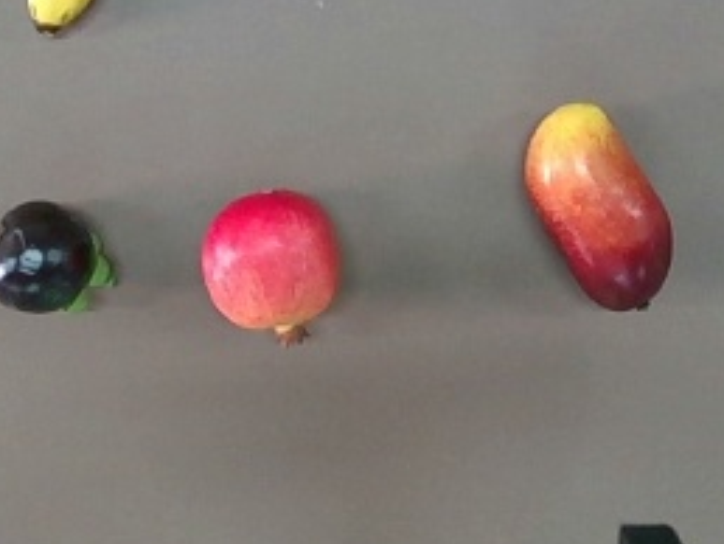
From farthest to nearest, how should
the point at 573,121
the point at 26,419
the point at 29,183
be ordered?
1. the point at 26,419
2. the point at 29,183
3. the point at 573,121

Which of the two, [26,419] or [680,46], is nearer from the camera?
[680,46]

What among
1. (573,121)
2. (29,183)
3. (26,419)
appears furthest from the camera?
(26,419)

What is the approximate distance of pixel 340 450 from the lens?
0.683 metres

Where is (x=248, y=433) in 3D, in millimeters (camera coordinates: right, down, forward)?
(-69, 97, 681)

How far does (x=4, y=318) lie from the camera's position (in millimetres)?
661

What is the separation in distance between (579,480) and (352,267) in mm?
195

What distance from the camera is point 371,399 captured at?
0.674 m

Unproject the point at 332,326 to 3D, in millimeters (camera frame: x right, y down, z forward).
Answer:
(-17, 31, 661)

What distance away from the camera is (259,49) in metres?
0.614

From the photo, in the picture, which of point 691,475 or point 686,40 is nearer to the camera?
point 686,40

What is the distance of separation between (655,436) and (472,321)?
13.5 cm

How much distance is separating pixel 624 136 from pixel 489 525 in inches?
10.10

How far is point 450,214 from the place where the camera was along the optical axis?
64.0 centimetres

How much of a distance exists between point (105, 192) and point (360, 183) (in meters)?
0.150

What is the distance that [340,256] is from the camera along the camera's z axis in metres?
0.648

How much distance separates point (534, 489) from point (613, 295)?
150mm

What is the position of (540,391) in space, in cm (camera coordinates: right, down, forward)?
(10.8, 7.1, 67.1)

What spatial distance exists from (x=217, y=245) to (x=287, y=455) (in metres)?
0.160

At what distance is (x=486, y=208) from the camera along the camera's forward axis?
2.097 ft

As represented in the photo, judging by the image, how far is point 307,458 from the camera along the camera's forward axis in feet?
2.248

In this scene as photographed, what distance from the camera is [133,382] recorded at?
0.672m

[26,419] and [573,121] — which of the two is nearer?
[573,121]
